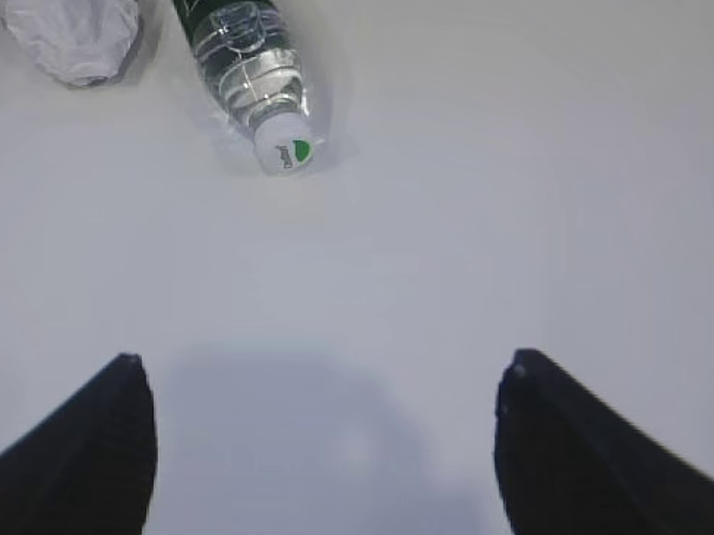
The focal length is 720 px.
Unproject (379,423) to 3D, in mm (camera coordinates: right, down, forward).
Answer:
(11, 74, 350)

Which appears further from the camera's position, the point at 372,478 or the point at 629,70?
the point at 629,70

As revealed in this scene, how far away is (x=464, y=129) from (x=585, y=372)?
0.519 feet

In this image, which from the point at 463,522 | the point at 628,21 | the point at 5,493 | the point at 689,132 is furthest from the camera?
the point at 628,21

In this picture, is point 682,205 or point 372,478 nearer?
point 372,478

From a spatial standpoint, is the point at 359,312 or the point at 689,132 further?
the point at 689,132

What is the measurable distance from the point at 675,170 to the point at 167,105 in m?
0.304

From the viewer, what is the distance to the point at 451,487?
0.336m

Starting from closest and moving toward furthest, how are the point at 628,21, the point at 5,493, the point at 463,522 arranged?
the point at 5,493
the point at 463,522
the point at 628,21

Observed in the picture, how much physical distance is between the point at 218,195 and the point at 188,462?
0.151 meters

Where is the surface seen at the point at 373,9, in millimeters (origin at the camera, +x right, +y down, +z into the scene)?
(12, -176, 480)

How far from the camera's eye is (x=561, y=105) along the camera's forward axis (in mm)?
434

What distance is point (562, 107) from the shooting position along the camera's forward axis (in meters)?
0.434

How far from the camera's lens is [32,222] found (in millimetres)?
411

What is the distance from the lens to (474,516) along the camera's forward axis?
1.083 ft

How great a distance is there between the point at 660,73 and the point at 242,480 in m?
0.338

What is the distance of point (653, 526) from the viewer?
73mm

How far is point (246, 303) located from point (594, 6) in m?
0.301

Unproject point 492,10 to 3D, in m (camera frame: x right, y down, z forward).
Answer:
(0.090, -0.171, 0.474)

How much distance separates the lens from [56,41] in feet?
1.399

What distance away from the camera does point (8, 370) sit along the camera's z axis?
0.370 meters

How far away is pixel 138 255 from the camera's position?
1.306ft

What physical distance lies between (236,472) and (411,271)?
135 millimetres
